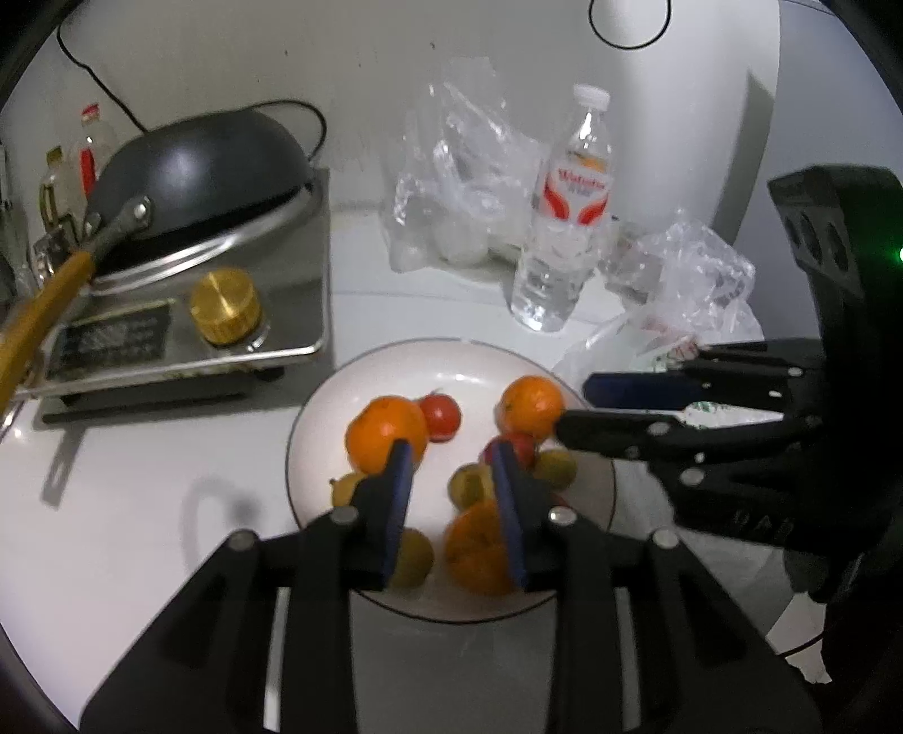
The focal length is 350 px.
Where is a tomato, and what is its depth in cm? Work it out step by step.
Position in the image: (440, 409)
Edge pixels: (435, 393), (449, 439)
Size in pixels = √((449 - 435)² + (439 - 393)²) = 48 px
Physical size ≈ 2.8 cm
Distance from the camera = focal length · physical size / size in pixels = 350 · 2.8 / 48 = 20.4 cm
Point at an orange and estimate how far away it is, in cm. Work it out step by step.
Position in the image: (390, 416)
Edge pixels: (345, 442), (427, 425)
Size in pixels = √((427 - 345)² + (442 - 425)²) = 84 px
Physical size ≈ 4.2 cm
Distance from the camera = focal length · physical size / size in pixels = 350 · 4.2 / 84 = 17.5 cm
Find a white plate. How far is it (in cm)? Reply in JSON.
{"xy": [474, 373], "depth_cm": 23.5}
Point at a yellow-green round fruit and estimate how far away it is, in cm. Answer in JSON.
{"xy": [556, 467], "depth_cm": 17.8}
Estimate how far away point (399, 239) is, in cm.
34.7
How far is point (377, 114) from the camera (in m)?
0.432
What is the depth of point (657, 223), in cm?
69.0
